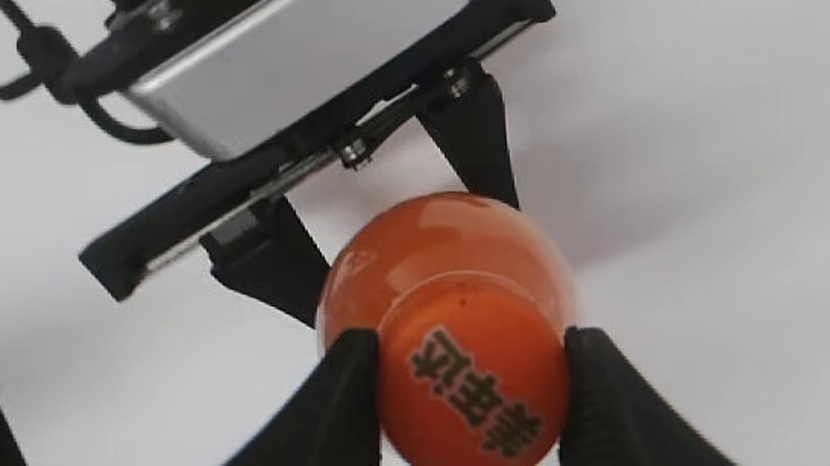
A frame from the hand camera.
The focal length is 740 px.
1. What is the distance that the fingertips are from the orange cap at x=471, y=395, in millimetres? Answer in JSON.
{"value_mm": 16}
